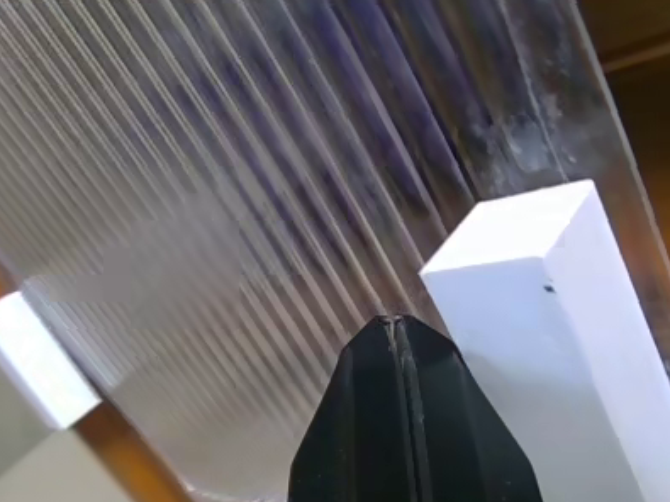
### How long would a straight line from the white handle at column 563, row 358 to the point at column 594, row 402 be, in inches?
approx. 0.3 in

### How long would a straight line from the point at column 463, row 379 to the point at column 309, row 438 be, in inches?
approx. 0.8 in

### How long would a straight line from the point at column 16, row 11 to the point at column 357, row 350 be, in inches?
approx. 5.7 in

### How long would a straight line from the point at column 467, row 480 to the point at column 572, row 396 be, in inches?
approx. 1.0 in

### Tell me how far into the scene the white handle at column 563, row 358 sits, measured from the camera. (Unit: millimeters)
approx. 88 mm

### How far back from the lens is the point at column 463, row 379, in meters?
approx. 0.085 m

